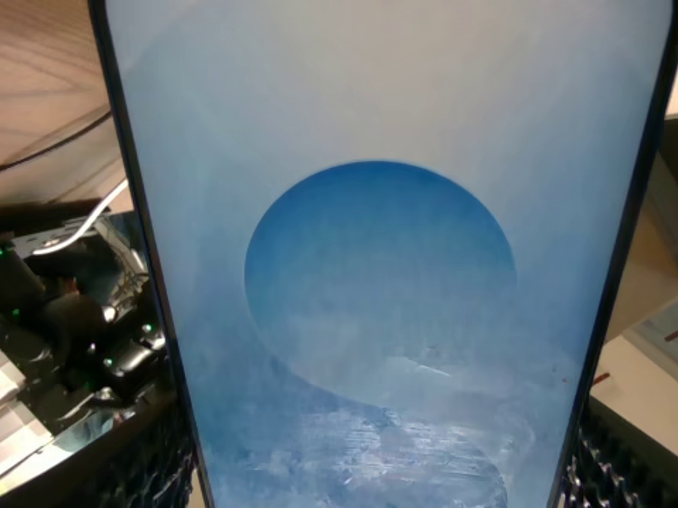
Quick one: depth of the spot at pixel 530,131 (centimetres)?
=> 6.3 cm
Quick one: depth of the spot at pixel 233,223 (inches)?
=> 2.9 in
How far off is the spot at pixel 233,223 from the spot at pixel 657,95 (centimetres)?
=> 6.5 cm
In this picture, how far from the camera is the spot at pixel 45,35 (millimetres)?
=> 299 mm
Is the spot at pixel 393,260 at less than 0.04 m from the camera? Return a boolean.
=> false
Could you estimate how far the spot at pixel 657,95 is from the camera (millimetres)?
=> 59 mm
